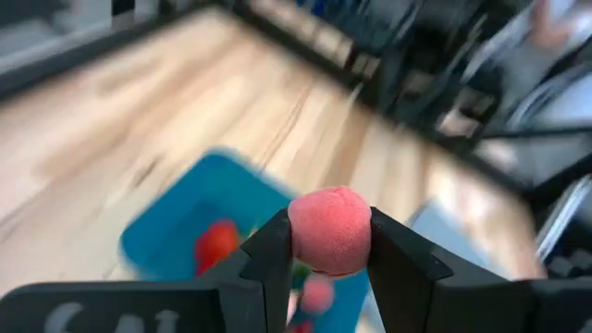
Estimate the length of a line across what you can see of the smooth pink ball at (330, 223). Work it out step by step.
Actual span ≈ 2.8 cm
Edge pixels: (326, 189), (337, 277)
Span in the image = sqrt((337 - 326)^2 + (277 - 189)^2) = 89 px
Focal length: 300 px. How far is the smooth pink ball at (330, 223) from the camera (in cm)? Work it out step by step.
Distance from the camera = focal length * actual span / span in the image = 300 * 2.8 / 89 = 9.4 cm
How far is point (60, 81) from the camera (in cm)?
32.8
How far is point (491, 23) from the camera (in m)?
0.34
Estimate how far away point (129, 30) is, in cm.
40.4
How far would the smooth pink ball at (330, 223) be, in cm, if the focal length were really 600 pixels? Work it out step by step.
Distance from the camera = focal length * actual span / span in the image = 600 * 2.8 / 89 = 18.9 cm
